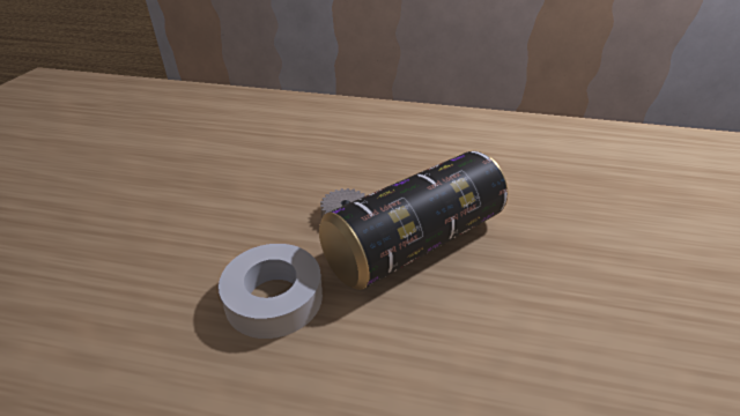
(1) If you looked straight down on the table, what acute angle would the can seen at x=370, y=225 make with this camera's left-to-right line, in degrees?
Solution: 37
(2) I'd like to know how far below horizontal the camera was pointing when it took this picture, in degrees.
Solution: 38
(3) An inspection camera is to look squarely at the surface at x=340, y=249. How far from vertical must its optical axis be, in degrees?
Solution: 90
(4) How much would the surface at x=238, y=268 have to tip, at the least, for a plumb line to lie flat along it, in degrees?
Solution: 90
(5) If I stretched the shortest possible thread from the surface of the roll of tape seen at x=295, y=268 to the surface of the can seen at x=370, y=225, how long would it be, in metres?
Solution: 0.01
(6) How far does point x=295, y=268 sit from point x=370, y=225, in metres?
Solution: 0.06
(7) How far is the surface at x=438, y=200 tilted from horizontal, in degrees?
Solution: 36
